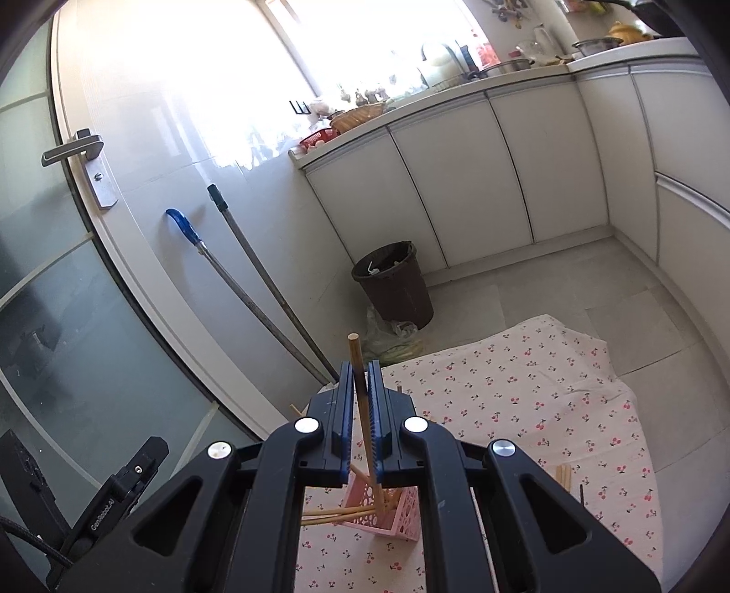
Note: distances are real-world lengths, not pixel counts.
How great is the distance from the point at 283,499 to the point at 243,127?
3.570ft

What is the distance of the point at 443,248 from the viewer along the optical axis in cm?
113.5

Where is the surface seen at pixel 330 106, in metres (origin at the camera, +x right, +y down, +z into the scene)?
(-0.172, -1.131, 1.346)

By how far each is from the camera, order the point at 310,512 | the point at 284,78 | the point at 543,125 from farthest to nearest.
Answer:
the point at 284,78
the point at 543,125
the point at 310,512

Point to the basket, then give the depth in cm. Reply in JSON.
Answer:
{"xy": [393, 507], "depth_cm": 26.4}

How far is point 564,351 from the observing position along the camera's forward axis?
382 mm

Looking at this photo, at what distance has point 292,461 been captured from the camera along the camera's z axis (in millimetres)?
65

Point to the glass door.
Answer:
(55,319)

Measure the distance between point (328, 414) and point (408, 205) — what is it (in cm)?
107.7

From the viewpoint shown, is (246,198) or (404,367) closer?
(404,367)

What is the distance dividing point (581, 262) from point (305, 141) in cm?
129.6

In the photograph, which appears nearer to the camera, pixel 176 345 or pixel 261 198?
pixel 176 345

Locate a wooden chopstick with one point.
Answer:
(355, 351)

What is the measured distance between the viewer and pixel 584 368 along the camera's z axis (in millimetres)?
334

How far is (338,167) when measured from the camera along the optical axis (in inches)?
40.91

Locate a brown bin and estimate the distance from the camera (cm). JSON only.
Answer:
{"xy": [393, 283], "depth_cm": 96.4}

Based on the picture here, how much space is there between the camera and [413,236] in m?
1.137

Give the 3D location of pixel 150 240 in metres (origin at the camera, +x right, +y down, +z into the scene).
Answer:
(-0.444, -0.129, 0.465)

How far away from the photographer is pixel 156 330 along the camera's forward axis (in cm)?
36.2

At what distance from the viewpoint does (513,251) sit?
105.5cm

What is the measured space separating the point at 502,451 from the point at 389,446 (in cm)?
3.4
